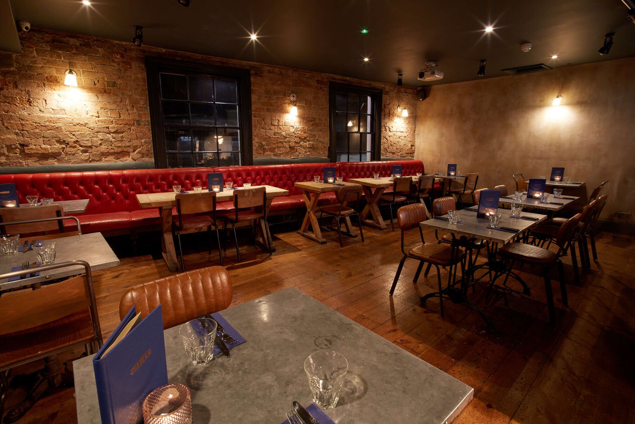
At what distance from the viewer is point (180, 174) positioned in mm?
4770

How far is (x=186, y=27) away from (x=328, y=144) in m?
3.46

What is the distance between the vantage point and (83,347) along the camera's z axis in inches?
91.9

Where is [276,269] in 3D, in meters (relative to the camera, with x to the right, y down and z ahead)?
(-0.48, 0.67, 3.67)

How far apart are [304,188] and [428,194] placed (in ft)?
8.83

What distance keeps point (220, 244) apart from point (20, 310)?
124 inches

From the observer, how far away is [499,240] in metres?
2.17

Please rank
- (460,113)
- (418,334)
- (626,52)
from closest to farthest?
(418,334), (626,52), (460,113)

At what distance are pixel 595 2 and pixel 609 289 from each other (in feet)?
9.63

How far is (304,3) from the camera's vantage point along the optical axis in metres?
3.28

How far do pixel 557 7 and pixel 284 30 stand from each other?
307 centimetres

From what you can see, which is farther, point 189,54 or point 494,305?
point 189,54

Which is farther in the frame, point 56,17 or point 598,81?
point 598,81

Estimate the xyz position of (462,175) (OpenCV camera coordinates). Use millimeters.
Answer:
(3142, -782, 6730)

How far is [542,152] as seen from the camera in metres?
6.27

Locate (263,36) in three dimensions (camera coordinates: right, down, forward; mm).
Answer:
(-737, -2389, 4254)

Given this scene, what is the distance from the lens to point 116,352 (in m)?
0.61

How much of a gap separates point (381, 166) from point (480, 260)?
11.9 ft

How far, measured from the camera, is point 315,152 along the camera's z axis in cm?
650

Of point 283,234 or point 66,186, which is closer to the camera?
point 66,186

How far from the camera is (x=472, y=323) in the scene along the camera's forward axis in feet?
8.43

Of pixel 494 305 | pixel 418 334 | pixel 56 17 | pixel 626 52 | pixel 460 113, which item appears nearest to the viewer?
pixel 418 334

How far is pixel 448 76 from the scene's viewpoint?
21.9 ft
